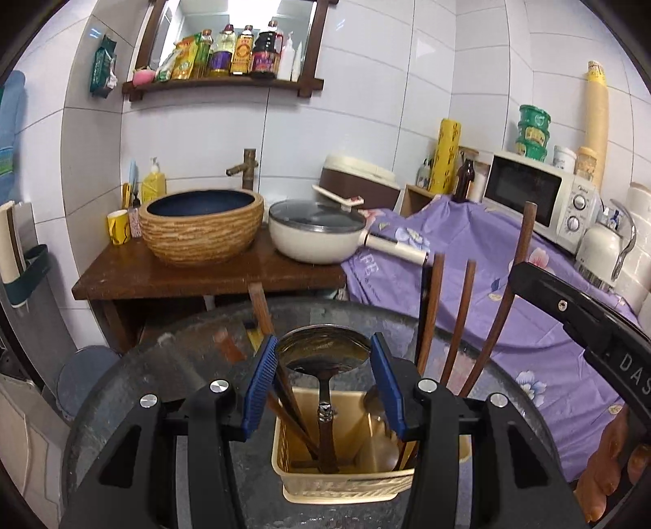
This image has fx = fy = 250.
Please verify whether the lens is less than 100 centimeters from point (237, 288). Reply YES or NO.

YES.

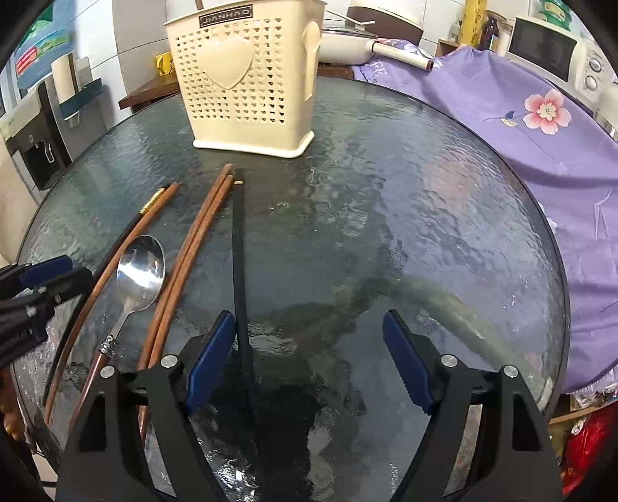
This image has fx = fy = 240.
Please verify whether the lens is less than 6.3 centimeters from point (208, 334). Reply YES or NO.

NO.

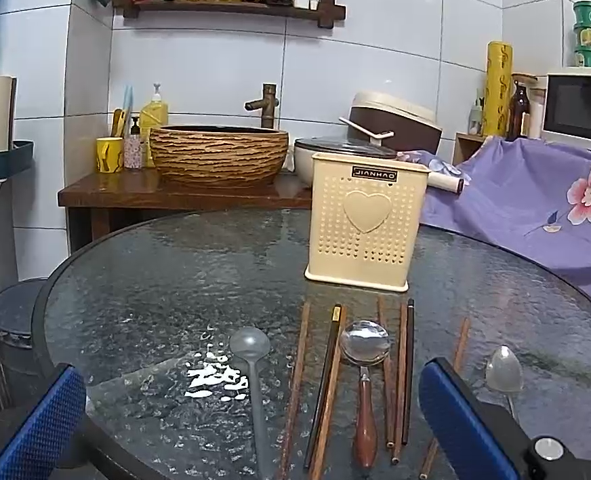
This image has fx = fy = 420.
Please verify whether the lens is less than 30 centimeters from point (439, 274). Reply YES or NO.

NO.

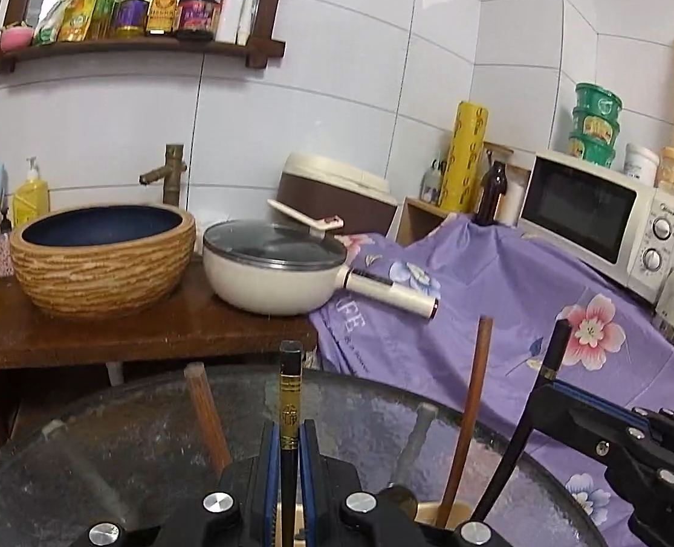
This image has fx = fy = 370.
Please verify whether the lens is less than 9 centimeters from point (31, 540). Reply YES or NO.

NO.

